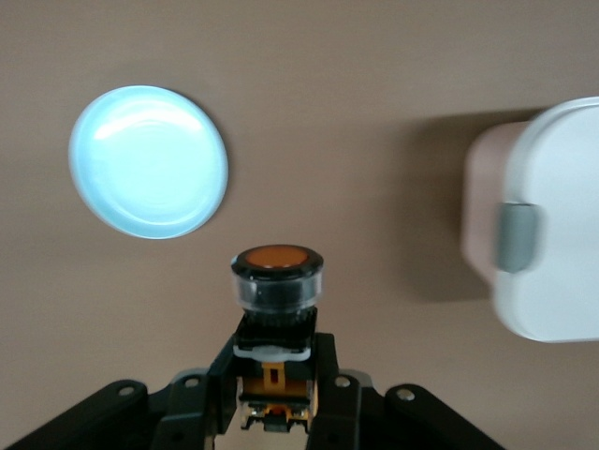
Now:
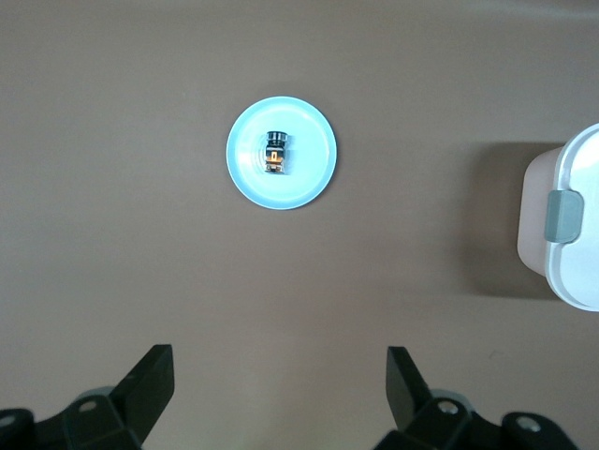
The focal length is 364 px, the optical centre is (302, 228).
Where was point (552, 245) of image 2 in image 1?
[502, 273]
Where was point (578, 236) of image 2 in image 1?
[533, 263]
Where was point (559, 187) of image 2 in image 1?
[510, 199]
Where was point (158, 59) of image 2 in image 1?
out of view
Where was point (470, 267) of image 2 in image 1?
[411, 273]
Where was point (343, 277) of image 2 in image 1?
hidden
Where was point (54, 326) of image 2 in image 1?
out of view
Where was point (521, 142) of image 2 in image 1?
[464, 114]
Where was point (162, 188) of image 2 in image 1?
[5, 225]
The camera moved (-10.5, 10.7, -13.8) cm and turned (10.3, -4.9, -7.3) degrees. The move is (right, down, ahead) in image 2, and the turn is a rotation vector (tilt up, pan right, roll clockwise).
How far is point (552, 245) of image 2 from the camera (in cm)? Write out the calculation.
Same point in image 1: (502, 273)
Lens distortion: small
Without the rotation = (502, 273) rotated by (-10.3, 4.9, 7.3) degrees = (543, 376)
Parallax in y = 376 - 245 = 131 px
Pixels from centre = 376 - 228 = 148 px
Depth = (focal length · move down - pixels from centre · move ahead) / parallax = (364 · 10.7 - 148 · (-13.8)) / 131 = (3894.8 - (-2042.4)) / 131 = 5937.2 / 131 = 45.3 cm
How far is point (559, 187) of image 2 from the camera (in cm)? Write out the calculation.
Same point in image 1: (510, 199)
Lens distortion: small
Without the rotation = (510, 199) rotated by (-10.3, 4.9, 7.3) degrees = (553, 295)
Parallax in y = 295 - 187 = 108 px
Pixels from centre = 295 - 228 = 67 px
Depth = (focal length · move down - pixels from centre · move ahead) / parallax = (364 · 10.7 - 67 · (-13.8)) / 108 = (3894.8 - (-924.6)) / 108 = 4819.4 / 108 = 44.6 cm
